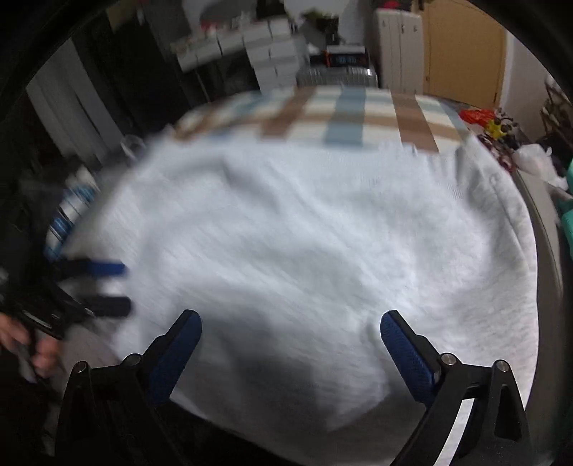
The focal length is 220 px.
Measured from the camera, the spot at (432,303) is 12.2 centimetres away.
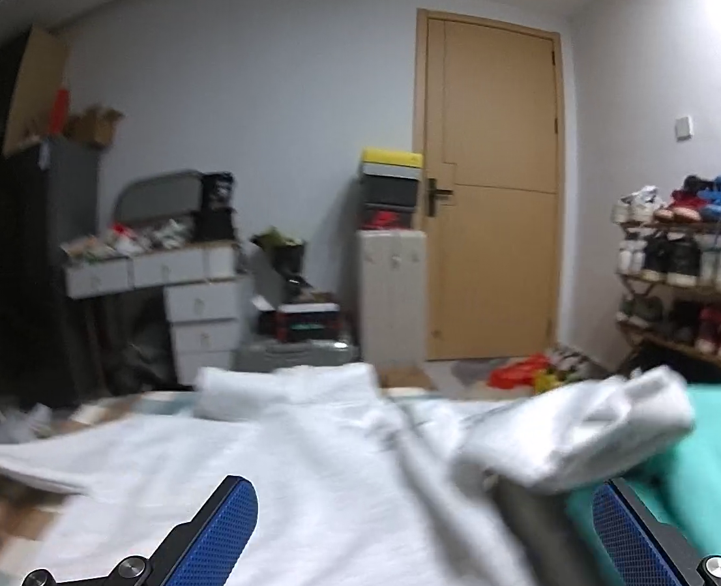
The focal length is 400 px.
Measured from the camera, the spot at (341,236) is 203.5 centimetres away.
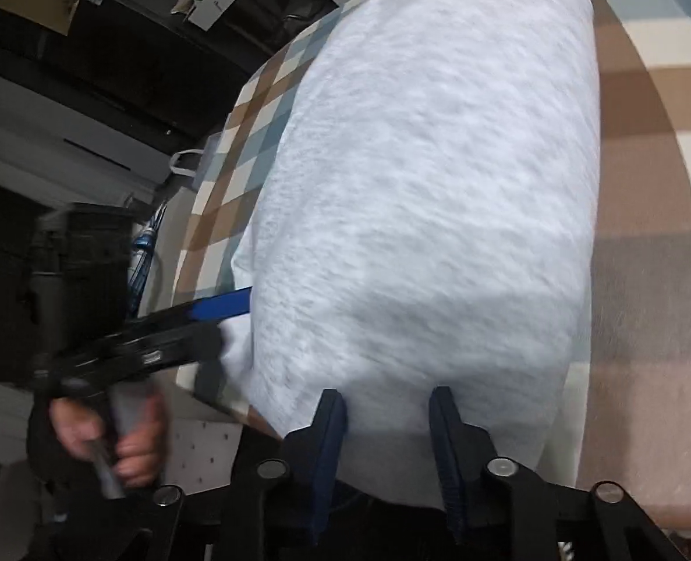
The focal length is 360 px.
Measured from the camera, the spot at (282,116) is 42.4 centimetres away.
